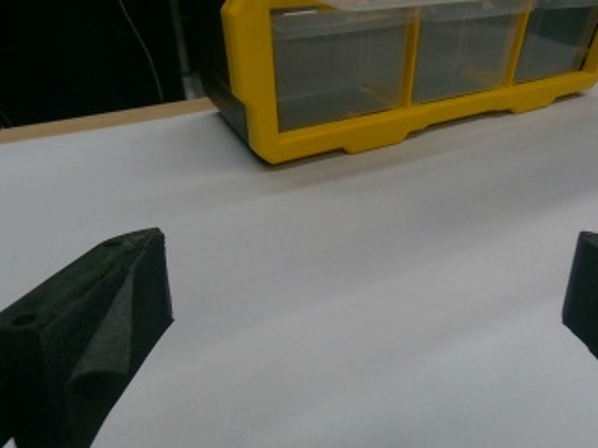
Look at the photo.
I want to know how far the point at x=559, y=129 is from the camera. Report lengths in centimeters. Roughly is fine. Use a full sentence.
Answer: The estimated depth of the point at x=559, y=129 from the camera is 36 centimeters.
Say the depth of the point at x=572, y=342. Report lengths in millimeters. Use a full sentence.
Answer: From the lens, the point at x=572, y=342 is about 170 millimeters away.
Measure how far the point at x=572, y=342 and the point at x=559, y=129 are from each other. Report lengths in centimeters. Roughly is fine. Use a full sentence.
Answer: Measured point to point, the point at x=572, y=342 and the point at x=559, y=129 are 27 centimeters apart.
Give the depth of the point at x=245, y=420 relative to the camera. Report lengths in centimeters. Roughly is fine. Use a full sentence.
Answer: In this image, the depth of the point at x=245, y=420 is roughly 15 centimeters.
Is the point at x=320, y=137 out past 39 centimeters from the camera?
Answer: no
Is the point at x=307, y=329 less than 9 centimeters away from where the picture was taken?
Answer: no
